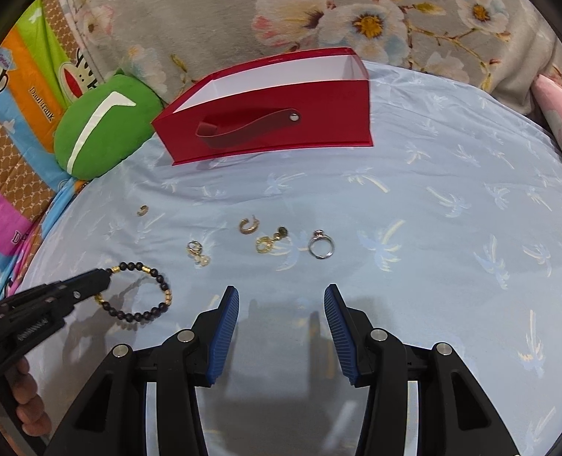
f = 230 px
Camera distance of the spot at pixel (236, 79)? Report lengths in inches. Use a full sentence.
Answer: The camera's distance to the spot at pixel (236, 79) comes out to 17.3 inches.
Identify the one closer to the camera: the spot at pixel (211, 348) or the spot at pixel (210, 174). Use a full sentence.
Answer: Between the spot at pixel (211, 348) and the spot at pixel (210, 174), the lens is nearest to the spot at pixel (211, 348).
Can you tell if the spot at pixel (252, 294) is more than 8 inches away from the camera? (Y/N)
Answer: N
The spot at pixel (211, 348) and the spot at pixel (428, 336): distance? Report lengths in inches. Use a full sentence.
Answer: The spot at pixel (211, 348) and the spot at pixel (428, 336) sit about 5.1 inches from each other.
Quick one: depth of the spot at pixel (312, 190)? Report lengths in inches. Use a full sentence.
Answer: The camera depth at the spot at pixel (312, 190) is 9.1 inches.
Give the 3D distance separating the spot at pixel (288, 357) and the spot at pixel (236, 79). Report lengths in inches. Use a full sentence.
Answer: The spot at pixel (288, 357) and the spot at pixel (236, 79) are 21.1 inches apart.
Please report the distance between the lens and the spot at pixel (428, 336). Report lengths in inches. Use a full sentence.
Answer: By my estimate, the spot at pixel (428, 336) is 4.5 inches from the camera.
